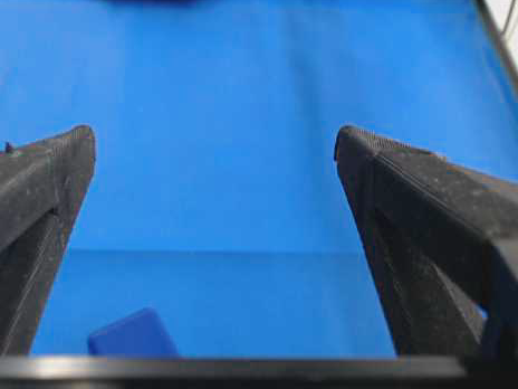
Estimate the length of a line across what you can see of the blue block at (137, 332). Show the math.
True size ≈ 4.1 cm
Opposite edges: (92, 332), (166, 332)
Size in the image = 166 − 92 = 74 px
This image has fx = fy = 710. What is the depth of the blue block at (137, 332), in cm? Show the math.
Depth = focal length × true size / size in the image = 710 × 4.1 / 74 = 39.3 cm
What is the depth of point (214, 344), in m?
0.413
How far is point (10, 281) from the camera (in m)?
0.133
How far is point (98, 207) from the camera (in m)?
0.471
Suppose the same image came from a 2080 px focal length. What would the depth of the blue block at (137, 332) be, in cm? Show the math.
Depth = focal length × true size / size in the image = 2080 × 4.1 / 74 = 115.2 cm
